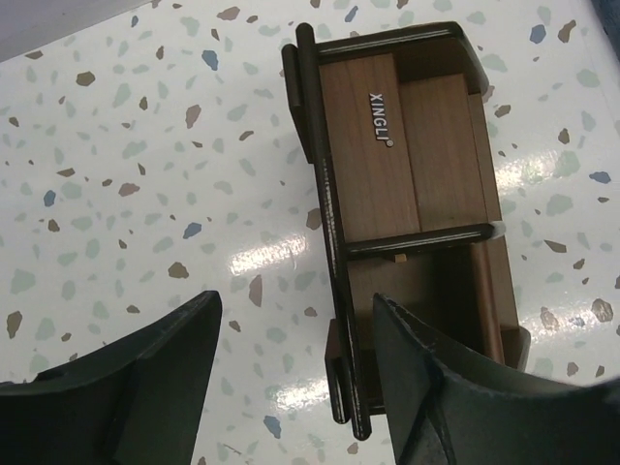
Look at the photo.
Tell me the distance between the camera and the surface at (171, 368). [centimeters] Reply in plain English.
Along the camera's viewing axis, the surface at (171, 368) is 10cm out.

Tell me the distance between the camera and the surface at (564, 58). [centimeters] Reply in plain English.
Along the camera's viewing axis, the surface at (564, 58) is 30cm out.

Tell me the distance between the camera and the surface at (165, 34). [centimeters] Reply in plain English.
Along the camera's viewing axis, the surface at (165, 34) is 34cm out.

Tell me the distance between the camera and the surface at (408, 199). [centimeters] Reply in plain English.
Along the camera's viewing axis, the surface at (408, 199) is 19cm out.

